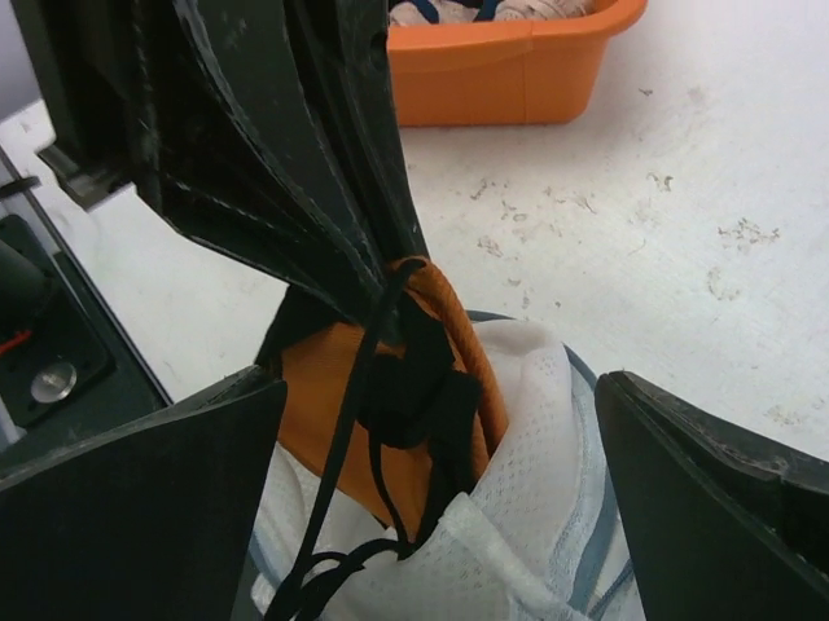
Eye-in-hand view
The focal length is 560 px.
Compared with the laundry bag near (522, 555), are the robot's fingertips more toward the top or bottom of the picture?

top

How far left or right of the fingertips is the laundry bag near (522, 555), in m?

0.022 m right

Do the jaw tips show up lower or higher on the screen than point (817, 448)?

higher

